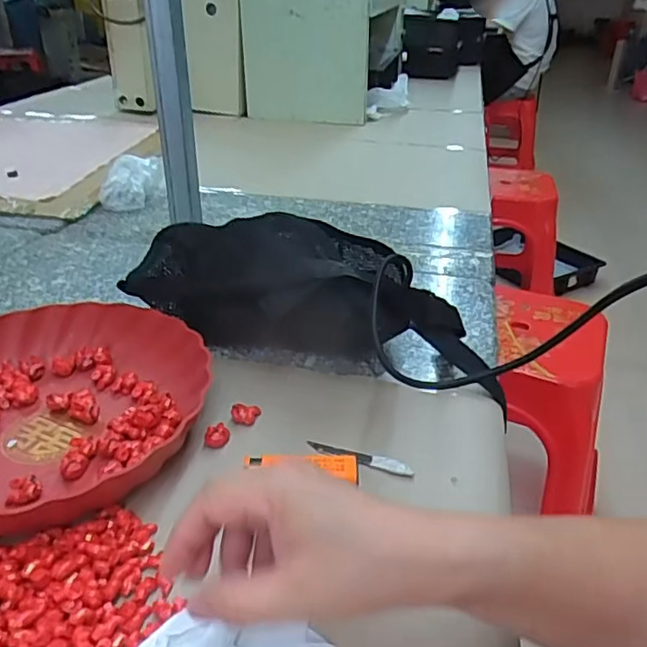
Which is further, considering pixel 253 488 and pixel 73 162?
pixel 73 162

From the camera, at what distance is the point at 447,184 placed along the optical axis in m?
1.414

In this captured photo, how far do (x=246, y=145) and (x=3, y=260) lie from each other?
727 mm

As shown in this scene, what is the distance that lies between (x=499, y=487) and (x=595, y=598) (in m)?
0.156

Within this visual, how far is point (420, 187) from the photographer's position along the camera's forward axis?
1.442 metres

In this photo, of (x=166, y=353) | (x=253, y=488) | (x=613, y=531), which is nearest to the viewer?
(x=253, y=488)

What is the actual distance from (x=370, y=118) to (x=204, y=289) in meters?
1.129

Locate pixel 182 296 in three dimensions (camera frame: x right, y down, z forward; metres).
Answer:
(-0.127, -0.024, 0.535)

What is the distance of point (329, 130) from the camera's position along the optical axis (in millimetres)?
1406

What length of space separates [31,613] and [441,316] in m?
0.353

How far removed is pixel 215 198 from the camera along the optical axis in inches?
38.67

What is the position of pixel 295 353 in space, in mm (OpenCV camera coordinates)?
(-26, 29, 566)

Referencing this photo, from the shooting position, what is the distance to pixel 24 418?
1.590 ft

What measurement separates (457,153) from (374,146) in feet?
0.598

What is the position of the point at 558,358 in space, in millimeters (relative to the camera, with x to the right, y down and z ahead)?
(397, 59, 997)

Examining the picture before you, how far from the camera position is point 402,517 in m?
0.267

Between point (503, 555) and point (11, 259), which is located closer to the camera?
point (503, 555)

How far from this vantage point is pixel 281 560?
261mm

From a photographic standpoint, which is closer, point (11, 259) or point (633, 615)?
point (633, 615)

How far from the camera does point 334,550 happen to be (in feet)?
0.827

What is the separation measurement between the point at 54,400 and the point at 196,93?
1.413 meters

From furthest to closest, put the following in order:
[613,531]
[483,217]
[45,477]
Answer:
[483,217]
[45,477]
[613,531]

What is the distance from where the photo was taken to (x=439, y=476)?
44.7 centimetres
